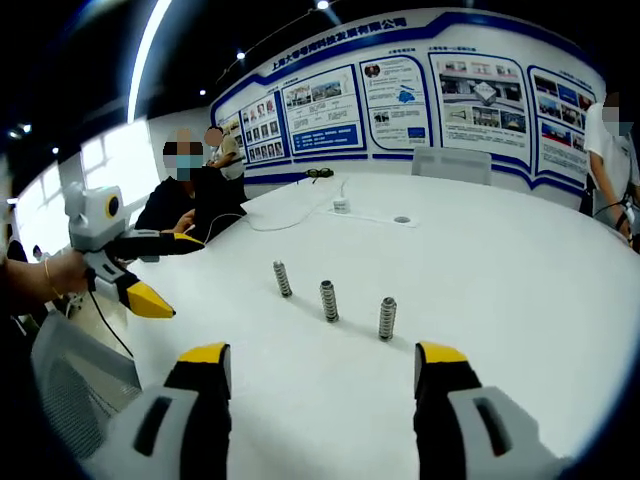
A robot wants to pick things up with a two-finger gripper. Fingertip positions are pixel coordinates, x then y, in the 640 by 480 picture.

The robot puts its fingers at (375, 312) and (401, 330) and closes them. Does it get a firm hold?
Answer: Yes

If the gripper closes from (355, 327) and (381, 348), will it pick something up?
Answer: No

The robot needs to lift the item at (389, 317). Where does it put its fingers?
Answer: [[369, 320], [404, 322]]

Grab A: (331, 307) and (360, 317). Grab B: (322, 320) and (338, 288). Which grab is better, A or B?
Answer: B

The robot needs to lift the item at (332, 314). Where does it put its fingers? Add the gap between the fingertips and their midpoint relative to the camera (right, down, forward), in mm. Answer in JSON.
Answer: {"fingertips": [[314, 301], [345, 305]], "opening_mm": 39, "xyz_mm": [7, 66, 241]}

